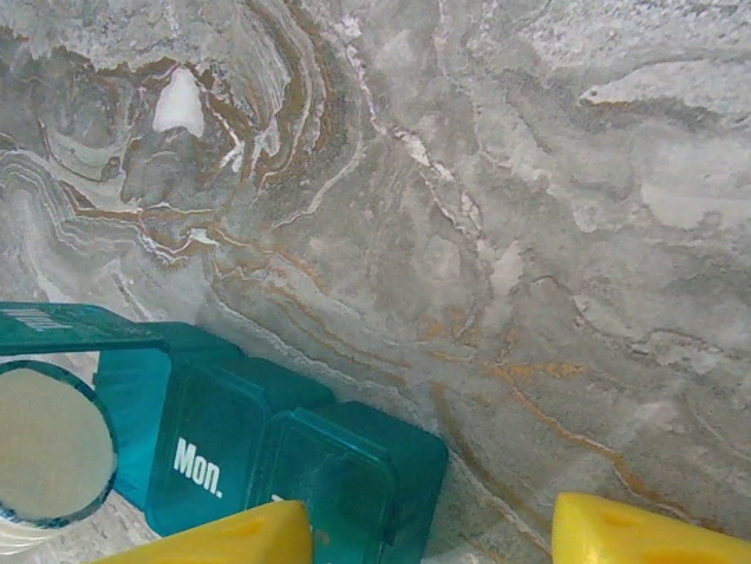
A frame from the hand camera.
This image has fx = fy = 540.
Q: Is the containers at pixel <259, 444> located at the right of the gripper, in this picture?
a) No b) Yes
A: a
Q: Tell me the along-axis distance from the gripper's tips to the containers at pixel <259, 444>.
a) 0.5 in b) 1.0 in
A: a
